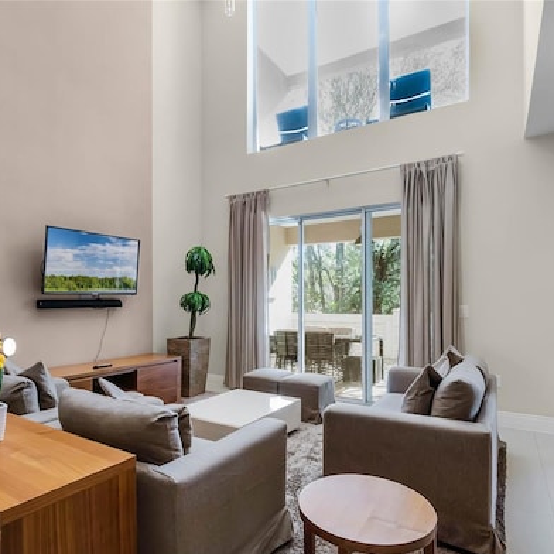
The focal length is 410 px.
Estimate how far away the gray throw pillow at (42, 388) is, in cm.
283.2
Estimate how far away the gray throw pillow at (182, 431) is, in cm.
182.0
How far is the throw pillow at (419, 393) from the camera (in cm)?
234.8
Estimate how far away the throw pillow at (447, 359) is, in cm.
307.8
